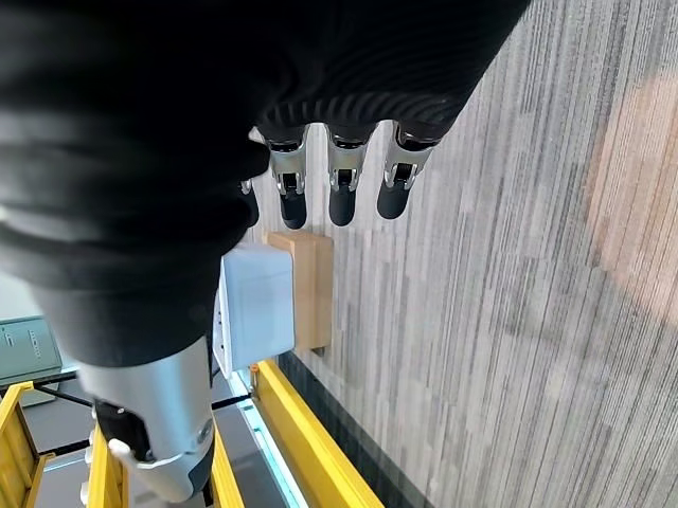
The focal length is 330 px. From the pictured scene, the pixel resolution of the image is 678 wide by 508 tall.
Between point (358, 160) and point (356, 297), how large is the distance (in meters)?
0.735

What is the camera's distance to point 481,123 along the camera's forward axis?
51.8cm

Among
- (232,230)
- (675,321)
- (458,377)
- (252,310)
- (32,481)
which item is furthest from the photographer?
(32,481)

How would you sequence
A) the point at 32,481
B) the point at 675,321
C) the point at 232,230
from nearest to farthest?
the point at 232,230 → the point at 675,321 → the point at 32,481

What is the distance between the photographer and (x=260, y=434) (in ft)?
4.115

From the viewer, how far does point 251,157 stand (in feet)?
0.203

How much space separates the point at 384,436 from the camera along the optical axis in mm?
845

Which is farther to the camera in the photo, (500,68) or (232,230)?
(500,68)

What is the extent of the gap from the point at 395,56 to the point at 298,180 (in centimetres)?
10.6

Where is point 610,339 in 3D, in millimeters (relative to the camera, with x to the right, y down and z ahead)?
(363, 87, 422)

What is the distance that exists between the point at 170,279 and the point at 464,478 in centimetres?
76.4

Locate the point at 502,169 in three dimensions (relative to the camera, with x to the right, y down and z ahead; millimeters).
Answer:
(268, -150, 500)

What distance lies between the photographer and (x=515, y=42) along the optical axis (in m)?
0.463

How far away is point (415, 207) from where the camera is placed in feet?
2.165

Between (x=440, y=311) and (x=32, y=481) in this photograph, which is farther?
(x=32, y=481)

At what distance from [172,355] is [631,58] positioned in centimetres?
53.3

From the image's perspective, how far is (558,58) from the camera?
16.55 inches

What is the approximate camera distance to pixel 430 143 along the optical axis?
0.118 metres

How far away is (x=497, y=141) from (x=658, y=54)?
18.8cm

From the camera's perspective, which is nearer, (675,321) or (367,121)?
(367,121)

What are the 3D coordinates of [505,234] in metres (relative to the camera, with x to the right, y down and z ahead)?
(0.277, -0.054, 0.509)

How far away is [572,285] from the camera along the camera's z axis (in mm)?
448

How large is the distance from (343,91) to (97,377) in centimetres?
7.6
